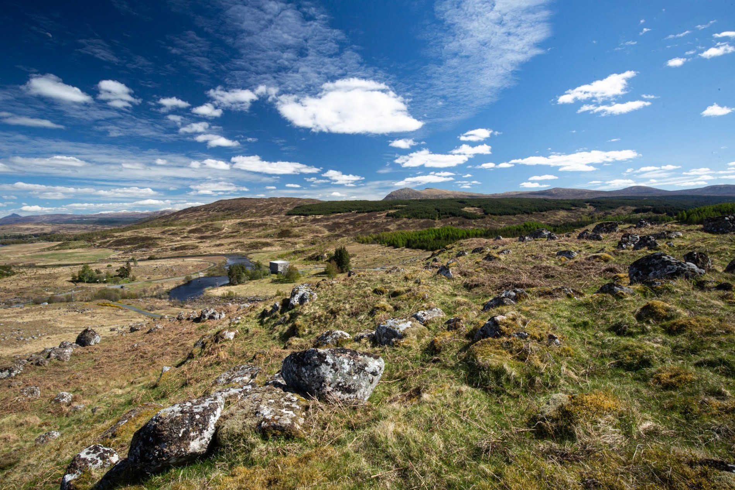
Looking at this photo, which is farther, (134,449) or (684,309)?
(684,309)

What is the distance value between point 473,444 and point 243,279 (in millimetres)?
71855

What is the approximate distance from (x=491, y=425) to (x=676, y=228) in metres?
33.8

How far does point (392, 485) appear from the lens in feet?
15.2

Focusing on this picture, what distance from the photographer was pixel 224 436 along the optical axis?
19.7 ft

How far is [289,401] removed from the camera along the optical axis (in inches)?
280

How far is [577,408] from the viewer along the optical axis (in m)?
5.43

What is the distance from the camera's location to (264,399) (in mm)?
7094

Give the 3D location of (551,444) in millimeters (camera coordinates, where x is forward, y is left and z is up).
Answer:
(4891, -3245, -3525)

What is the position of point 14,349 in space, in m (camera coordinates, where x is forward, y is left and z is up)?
(25.50, 32.50, -9.62)

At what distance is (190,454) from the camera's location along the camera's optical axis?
5.86 meters

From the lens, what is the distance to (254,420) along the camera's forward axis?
20.6ft

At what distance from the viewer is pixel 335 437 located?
6.09 metres

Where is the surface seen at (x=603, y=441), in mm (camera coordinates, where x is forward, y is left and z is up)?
(4750, -4046, -3357)

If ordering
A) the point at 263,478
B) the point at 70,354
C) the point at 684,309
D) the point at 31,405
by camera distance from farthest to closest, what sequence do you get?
the point at 70,354
the point at 31,405
the point at 684,309
the point at 263,478

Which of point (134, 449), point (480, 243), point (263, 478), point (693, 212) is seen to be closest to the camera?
point (263, 478)

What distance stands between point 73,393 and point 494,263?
28291 millimetres

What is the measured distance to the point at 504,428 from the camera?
221 inches

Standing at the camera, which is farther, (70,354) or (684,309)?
(70,354)

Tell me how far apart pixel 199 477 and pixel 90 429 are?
11.5m

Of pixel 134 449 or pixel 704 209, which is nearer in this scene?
pixel 134 449

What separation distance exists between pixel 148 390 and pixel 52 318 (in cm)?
3484

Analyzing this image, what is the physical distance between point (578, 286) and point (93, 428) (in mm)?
22685
